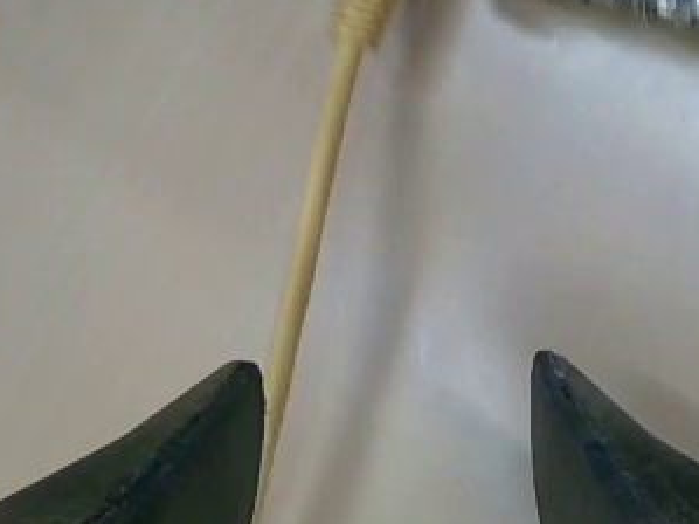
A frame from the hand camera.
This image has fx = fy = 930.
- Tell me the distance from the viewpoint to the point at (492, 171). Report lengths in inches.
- The depth is 8.1 inches.
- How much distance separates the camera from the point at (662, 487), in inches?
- The camera is 3.5 inches from the point at (662, 487).
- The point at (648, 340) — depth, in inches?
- The depth is 7.4 inches.
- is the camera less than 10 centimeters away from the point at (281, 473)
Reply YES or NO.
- NO
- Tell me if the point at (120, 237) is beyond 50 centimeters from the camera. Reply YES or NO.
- NO
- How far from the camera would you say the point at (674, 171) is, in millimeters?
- Looks like 187 millimeters.
